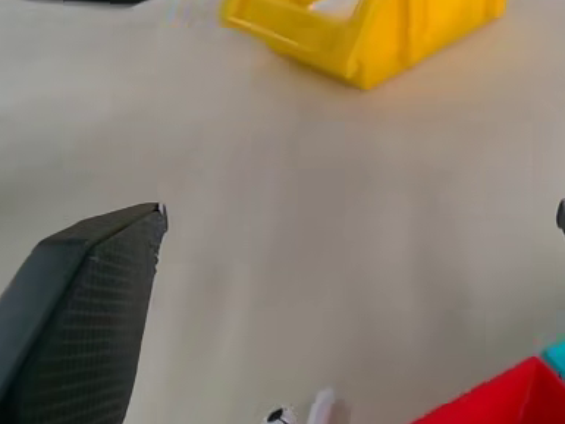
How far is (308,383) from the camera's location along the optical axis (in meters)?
0.213

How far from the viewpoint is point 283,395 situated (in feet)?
0.691

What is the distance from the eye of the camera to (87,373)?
7.1 cm

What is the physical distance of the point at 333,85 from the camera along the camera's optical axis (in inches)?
15.63

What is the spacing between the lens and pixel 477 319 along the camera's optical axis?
8.80 inches

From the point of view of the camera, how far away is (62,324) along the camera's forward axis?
0.066 metres

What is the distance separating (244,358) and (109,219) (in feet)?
0.464

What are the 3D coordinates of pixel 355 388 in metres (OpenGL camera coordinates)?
(0.027, -0.063, -0.207)

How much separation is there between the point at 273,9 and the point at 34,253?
32.4 cm

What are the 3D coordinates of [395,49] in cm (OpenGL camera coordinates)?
(7.2, 10.3, -35.7)

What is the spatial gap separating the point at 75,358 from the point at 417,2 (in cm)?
32.3

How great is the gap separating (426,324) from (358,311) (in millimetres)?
28

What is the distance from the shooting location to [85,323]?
71 mm

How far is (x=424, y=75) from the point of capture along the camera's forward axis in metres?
0.392

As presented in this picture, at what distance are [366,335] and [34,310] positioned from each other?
175mm

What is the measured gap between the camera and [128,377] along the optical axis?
87mm

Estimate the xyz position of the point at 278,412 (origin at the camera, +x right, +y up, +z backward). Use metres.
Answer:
(-0.001, -0.067, -0.195)
